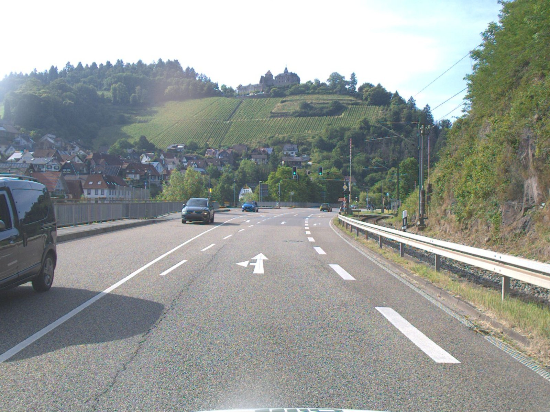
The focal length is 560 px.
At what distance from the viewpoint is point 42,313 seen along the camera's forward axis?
746 cm

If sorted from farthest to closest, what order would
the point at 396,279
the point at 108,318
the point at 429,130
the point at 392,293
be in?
the point at 429,130
the point at 396,279
the point at 392,293
the point at 108,318

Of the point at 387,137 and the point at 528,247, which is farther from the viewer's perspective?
the point at 387,137

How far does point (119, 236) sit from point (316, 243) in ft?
27.2

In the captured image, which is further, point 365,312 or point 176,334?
point 365,312

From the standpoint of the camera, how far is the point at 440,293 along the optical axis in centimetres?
992

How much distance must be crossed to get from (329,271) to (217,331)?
22.0 ft

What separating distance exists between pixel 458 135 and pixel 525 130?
10.7 m

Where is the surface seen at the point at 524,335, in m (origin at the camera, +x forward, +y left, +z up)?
(6.55, -2.93, -1.45)

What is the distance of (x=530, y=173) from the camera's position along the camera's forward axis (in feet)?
75.6

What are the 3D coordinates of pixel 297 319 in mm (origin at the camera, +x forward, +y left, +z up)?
(7612, -308, -1478)

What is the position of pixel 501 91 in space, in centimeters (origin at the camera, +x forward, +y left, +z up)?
(3085, -1252, 608)

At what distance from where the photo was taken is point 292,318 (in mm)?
7581

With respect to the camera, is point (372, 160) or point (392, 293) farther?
point (372, 160)

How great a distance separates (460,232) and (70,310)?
26586mm

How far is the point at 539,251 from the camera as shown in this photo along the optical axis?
795 inches

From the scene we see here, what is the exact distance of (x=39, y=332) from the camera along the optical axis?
651 centimetres

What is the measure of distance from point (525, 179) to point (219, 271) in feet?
54.8

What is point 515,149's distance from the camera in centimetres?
2453

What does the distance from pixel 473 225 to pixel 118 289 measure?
78.1ft

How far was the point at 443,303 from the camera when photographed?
9.09 meters

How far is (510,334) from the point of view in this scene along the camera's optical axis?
6883 mm

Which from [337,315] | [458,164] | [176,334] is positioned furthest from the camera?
[458,164]
